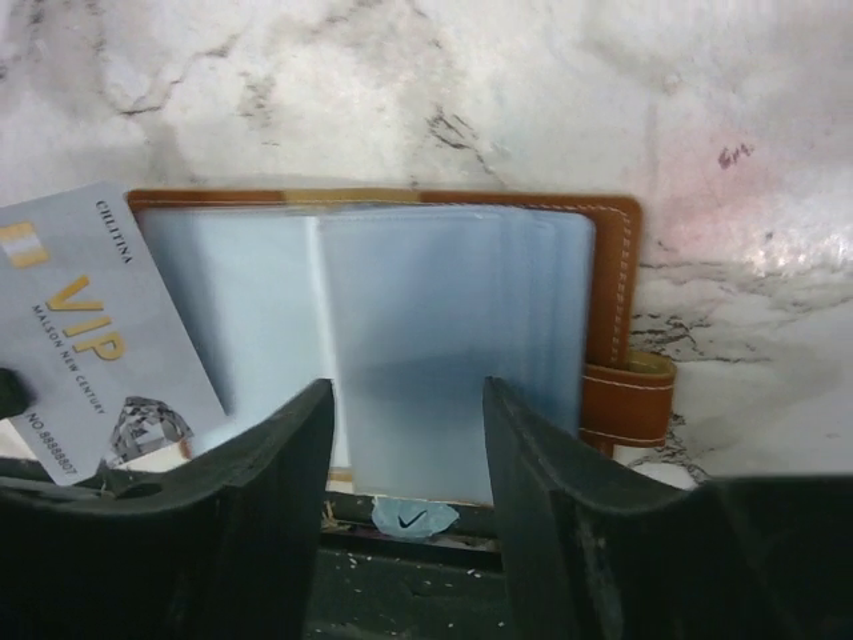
You're trying to reach the card holder at (629, 386). Move left or right? -> right
can u tell if the pale grey-white credit card is left or right of gripper -> left
How much more must the gripper move forward for its fingers to be level with the pale grey-white credit card? [inches] Just the number. -> 0.5
